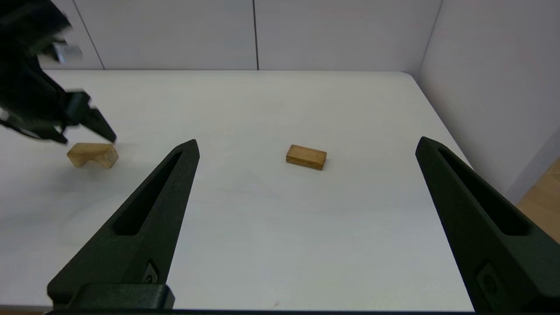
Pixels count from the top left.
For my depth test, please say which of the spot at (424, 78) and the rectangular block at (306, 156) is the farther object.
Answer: the spot at (424, 78)
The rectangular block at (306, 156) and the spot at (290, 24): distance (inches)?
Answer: roughly 13.8 in
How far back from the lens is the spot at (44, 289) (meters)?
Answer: roughly 0.294 m
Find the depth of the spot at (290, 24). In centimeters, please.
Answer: roughly 61.8 cm
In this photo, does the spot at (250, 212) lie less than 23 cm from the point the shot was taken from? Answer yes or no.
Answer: no
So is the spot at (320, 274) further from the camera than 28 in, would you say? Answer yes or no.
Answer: no
